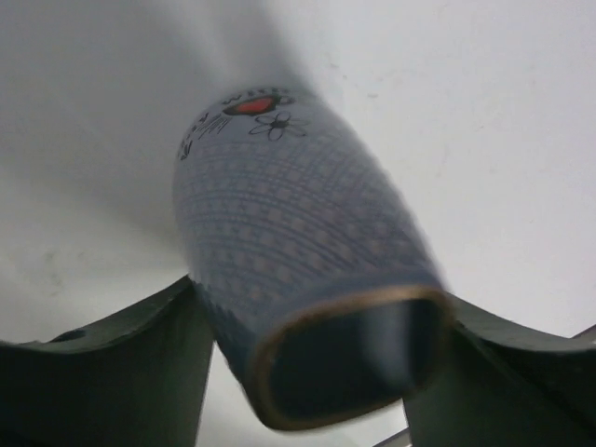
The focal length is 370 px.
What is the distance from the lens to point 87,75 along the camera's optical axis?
0.348ft

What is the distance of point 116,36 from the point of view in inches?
4.06

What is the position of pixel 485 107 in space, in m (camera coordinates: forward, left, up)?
(0.150, -0.076, 0.049)

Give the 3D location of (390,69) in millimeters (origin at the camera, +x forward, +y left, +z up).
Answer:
(131, -32, 57)

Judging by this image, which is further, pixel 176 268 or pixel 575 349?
pixel 176 268

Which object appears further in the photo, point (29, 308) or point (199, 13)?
point (29, 308)

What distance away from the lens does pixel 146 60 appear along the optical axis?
108 millimetres

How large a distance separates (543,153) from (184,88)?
0.538ft

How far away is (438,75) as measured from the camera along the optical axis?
0.450 ft

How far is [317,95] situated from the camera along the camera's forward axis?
128 millimetres

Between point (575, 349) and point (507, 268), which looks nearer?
point (575, 349)

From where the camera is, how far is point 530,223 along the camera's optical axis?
199 mm

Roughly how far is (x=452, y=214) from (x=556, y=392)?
13.7 centimetres

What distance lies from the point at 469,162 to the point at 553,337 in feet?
0.356

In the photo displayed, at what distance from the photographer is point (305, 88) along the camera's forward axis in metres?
0.126

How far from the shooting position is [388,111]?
139 mm
